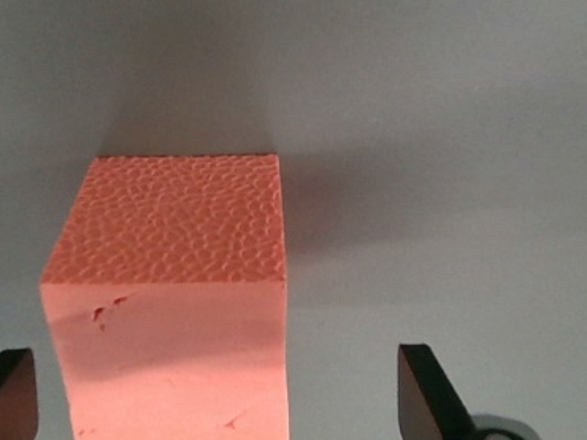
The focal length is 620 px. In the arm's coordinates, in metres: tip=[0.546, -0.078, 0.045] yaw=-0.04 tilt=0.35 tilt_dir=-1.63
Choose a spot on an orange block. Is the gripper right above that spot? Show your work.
Orange block: pixel (164, 280)
Spot straight below the gripper: (217, 356)
Gap right in the picture ≈ -0.013 m
Gap up in the picture ≈ 0.025 m
Picture right, in the arm's axes = (cos(yaw), sin(yaw)) = (cos(-0.04), sin(-0.04)) = (0.999, -0.040)
Picture up, in the arm's axes = (-sin(yaw), cos(yaw)) = (0.040, 0.999)
Move = gap right × picture right + gap up × picture up = -0.013 × (0.999, -0.040) + 0.025 × (0.040, 0.999) = (-0.012, 0.025) m
Target = tip + move = (0.546, -0.078) + (-0.012, 0.025) = (0.534, -0.053) m
Length of the move = √((-0.012)² + 0.025²) = 0.028 m
Lined up (within 0.02 m)? 0.028 ≥ 0.02, so no
